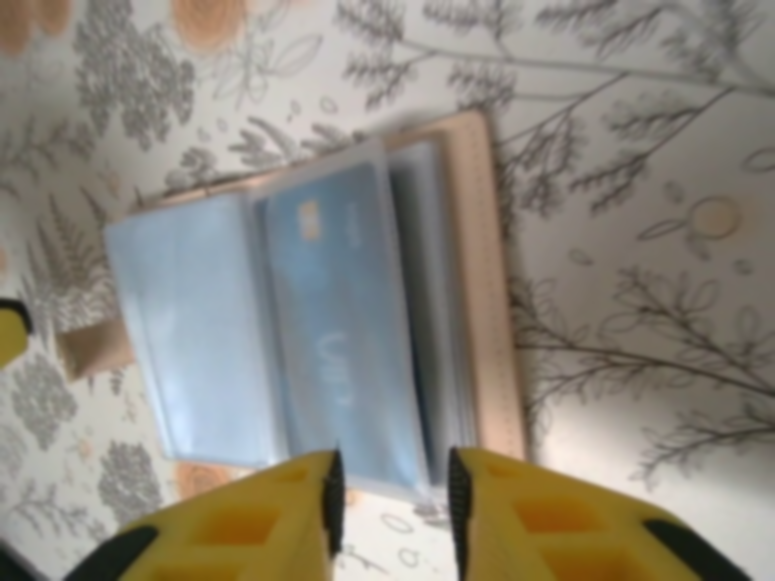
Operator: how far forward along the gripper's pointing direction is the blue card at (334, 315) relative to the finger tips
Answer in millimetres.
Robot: 54
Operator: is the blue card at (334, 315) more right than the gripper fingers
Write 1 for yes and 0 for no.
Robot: 0
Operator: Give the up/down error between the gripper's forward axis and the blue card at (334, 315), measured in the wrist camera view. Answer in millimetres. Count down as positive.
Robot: -6
